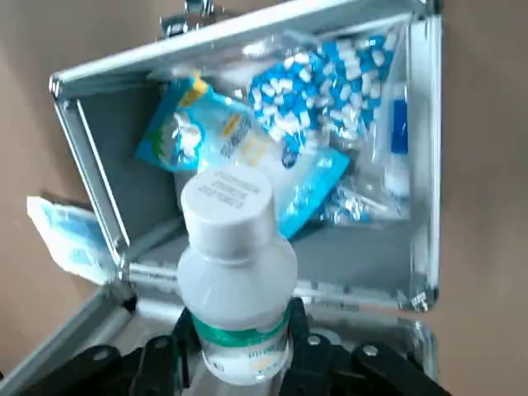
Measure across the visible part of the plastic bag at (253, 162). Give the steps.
Physical size ≈ 16.0 cm
Edge pixels: (165, 114), (323, 201)
Apparent size = sqrt((323 - 165)^2 + (201 - 114)^2) = 180 px
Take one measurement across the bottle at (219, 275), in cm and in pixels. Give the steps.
Physical size ≈ 4.4 cm
Edge pixels: (177, 275), (296, 275)
Apparent size = 296 - 177 = 119 px
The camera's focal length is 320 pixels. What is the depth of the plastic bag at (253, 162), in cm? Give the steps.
Depth = focal length * physical size / apparent size = 320 * 16.0 / 180 = 28.4 cm
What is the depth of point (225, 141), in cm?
26.7
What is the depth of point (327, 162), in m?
0.25
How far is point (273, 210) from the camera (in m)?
0.10
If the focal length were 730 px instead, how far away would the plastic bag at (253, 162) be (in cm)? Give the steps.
Depth = focal length * physical size / apparent size = 730 * 16.0 / 180 = 64.9 cm
